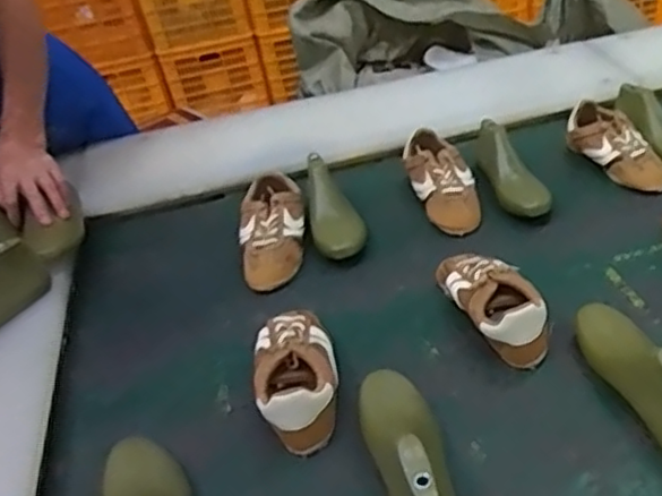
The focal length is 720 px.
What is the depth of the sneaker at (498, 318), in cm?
90.3
